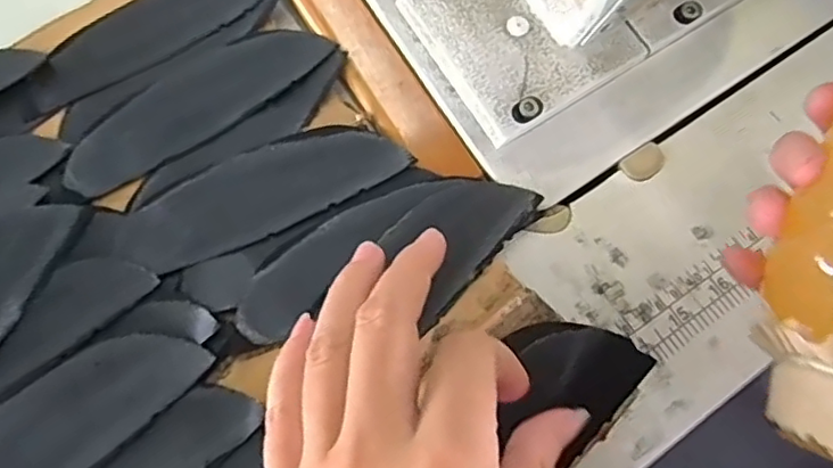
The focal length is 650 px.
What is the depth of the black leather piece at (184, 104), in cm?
33.8
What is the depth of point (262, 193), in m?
0.32
